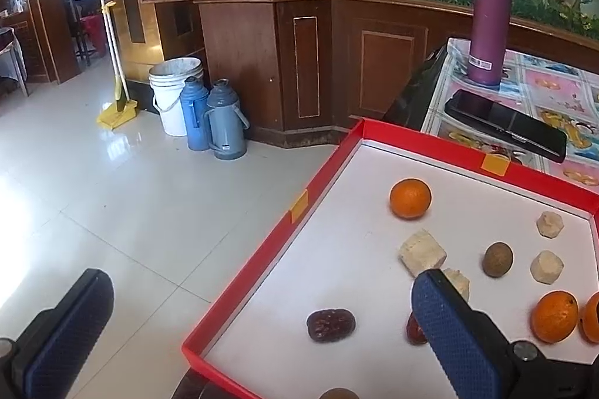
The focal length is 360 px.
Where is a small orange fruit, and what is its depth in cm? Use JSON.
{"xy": [411, 198], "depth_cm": 24.2}
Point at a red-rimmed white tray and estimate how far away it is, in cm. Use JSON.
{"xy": [330, 254], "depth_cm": 23.4}
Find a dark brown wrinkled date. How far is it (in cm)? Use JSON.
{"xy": [326, 325], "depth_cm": 17.8}
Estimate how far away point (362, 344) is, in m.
0.178
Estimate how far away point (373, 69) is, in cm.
145.6
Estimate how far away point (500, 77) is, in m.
0.481
